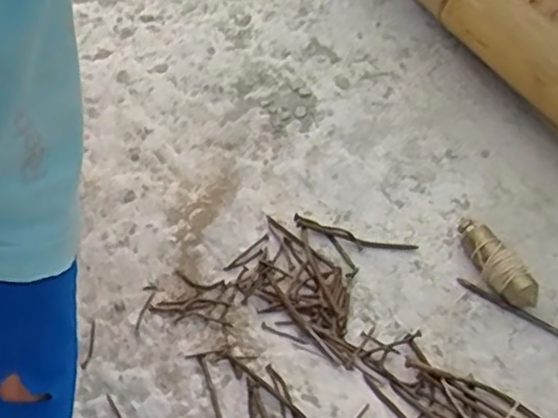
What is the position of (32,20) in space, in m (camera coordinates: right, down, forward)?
(-0.091, -0.069, 0.238)

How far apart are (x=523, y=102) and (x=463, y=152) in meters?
0.069

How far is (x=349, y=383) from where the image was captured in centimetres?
47.0

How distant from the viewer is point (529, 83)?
580 millimetres

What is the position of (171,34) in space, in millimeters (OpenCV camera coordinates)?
(-112, -183, 681)

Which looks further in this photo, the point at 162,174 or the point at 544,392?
the point at 162,174

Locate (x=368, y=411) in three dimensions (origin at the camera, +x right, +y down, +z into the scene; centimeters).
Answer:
(6.2, 14.0, 45.7)

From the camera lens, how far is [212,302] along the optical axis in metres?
0.502

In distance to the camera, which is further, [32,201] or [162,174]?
[162,174]

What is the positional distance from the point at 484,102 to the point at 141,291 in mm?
361

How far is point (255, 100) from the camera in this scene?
0.630 metres

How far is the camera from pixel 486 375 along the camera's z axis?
1.553ft

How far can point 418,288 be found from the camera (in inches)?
20.37

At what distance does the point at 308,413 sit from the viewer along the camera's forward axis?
0.453 meters

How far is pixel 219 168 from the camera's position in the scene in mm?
581

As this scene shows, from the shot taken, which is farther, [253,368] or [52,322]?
[253,368]

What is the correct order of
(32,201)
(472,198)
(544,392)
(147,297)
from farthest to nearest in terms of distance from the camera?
(472,198), (147,297), (544,392), (32,201)

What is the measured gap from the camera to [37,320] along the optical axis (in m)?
0.284

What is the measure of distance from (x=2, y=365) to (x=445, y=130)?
0.454 meters

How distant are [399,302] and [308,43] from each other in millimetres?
302

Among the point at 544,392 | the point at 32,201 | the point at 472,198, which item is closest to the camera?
the point at 32,201

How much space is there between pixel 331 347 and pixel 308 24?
14.40 inches

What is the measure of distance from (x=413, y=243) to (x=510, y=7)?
0.230m
